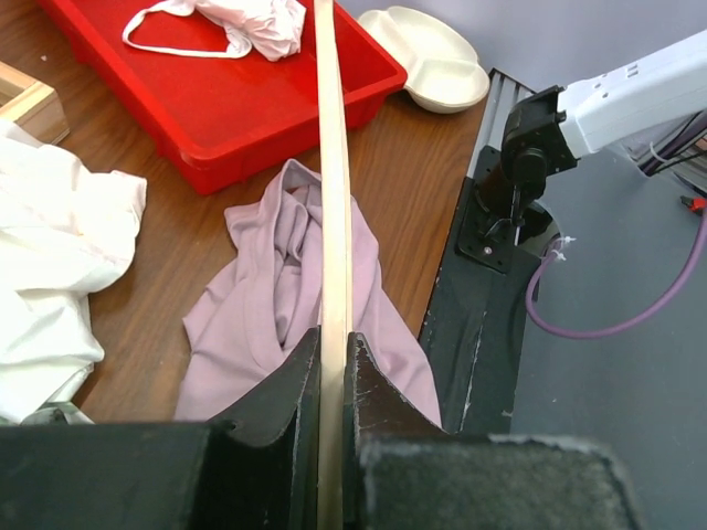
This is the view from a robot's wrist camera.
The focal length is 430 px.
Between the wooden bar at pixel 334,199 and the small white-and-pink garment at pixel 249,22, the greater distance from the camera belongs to the small white-and-pink garment.
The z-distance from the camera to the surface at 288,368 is 4 inches.
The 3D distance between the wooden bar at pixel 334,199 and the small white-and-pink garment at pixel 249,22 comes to 19 inches.
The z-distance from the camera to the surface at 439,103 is 23 inches.
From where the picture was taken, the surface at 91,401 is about 12 inches away.
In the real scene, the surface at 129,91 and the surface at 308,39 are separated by 11 inches, point to point.
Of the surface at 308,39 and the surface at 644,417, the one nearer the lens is the surface at 644,417.
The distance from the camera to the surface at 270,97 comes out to 20 inches.
